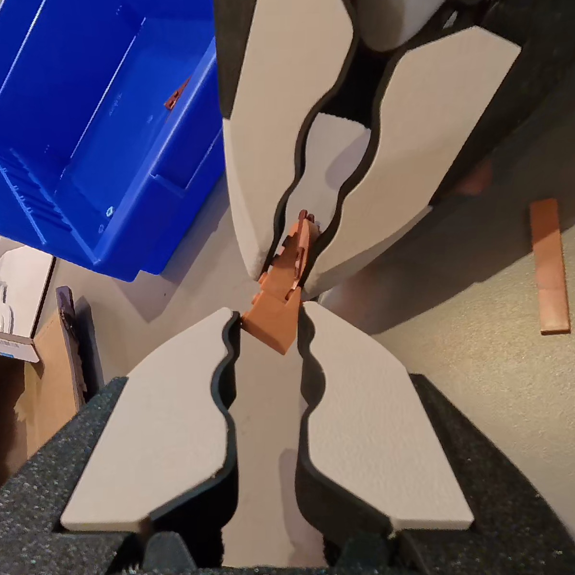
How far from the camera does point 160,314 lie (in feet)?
0.84

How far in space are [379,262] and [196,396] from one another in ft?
0.38

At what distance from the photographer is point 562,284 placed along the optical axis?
133 millimetres

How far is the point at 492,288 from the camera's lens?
0.483ft

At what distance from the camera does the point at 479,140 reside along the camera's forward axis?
0.11m

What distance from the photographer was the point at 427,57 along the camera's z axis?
0.11 metres

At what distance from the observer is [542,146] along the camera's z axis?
0.16 m

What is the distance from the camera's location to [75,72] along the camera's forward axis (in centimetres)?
41.4

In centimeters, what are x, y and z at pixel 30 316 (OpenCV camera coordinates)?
(-25.8, 3.2, 36.9)

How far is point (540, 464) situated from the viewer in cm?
11.8

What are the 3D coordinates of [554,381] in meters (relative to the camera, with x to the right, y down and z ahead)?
(0.085, 0.032, 0.126)

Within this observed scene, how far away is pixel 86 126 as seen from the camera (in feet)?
1.43

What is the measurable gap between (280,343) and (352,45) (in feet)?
0.29

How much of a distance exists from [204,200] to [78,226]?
9.2 centimetres

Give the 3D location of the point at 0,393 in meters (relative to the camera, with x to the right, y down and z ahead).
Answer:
(-0.276, 0.104, 0.343)
